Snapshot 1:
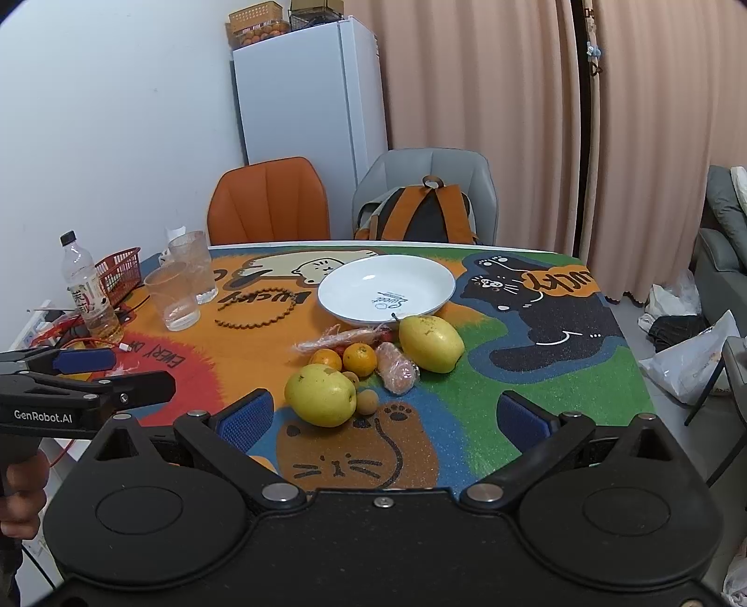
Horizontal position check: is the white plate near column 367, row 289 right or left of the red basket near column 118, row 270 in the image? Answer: right
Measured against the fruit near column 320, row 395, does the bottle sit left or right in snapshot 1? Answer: left
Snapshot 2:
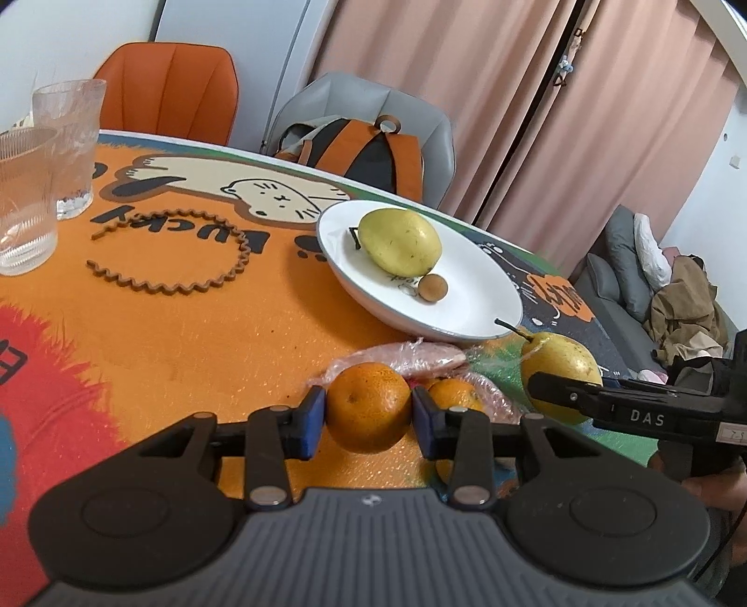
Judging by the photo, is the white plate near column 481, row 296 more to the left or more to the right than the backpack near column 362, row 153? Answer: right
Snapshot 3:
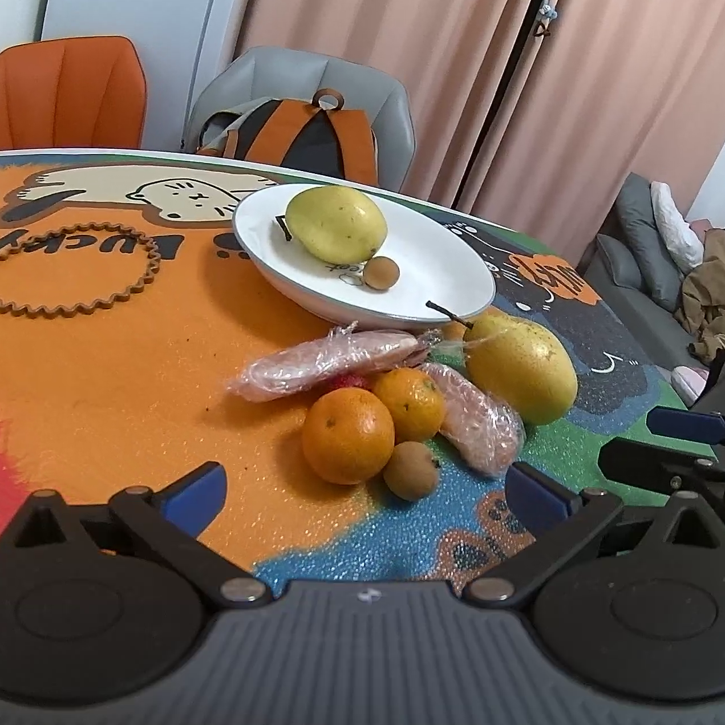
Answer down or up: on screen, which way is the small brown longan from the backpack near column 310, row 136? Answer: down
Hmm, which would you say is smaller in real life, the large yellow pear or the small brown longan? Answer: the small brown longan
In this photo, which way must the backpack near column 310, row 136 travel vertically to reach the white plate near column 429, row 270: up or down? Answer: down
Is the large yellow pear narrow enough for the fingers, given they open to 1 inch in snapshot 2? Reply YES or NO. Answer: NO
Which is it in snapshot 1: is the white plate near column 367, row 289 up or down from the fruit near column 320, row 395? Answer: up
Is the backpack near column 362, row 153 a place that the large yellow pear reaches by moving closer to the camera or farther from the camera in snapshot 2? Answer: farther
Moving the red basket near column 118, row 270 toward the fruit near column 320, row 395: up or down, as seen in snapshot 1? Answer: down
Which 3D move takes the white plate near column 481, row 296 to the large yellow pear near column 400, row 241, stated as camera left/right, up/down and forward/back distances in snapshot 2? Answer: 3.5 inches to the left, then 1.8 inches up, then 1.9 inches back
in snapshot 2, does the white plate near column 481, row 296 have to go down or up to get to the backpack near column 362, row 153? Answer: up
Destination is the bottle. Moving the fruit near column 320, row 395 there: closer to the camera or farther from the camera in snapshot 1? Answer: farther
